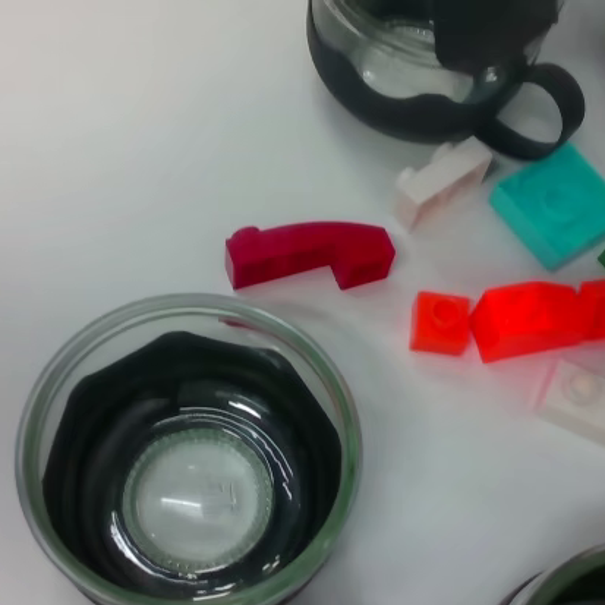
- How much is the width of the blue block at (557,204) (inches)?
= 1.2
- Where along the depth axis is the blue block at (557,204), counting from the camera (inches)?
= 10.7
